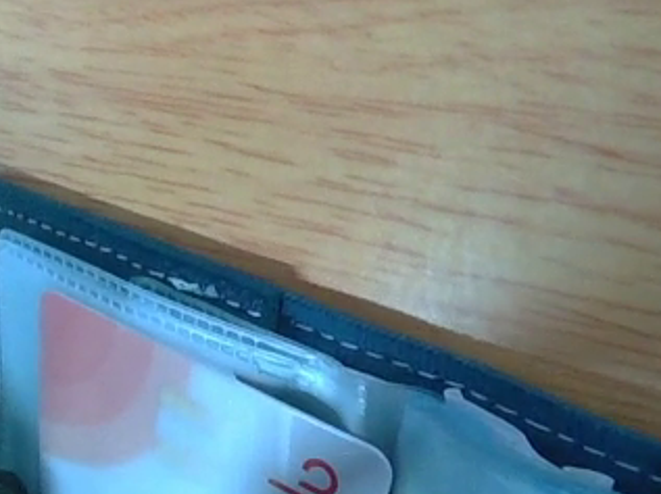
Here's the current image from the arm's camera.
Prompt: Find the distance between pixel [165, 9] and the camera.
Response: 4in

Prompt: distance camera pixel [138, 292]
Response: 4in

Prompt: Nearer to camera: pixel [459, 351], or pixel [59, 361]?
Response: pixel [459, 351]

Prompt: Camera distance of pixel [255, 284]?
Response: 4in

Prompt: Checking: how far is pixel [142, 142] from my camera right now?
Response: 4in

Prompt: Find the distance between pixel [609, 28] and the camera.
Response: 3in

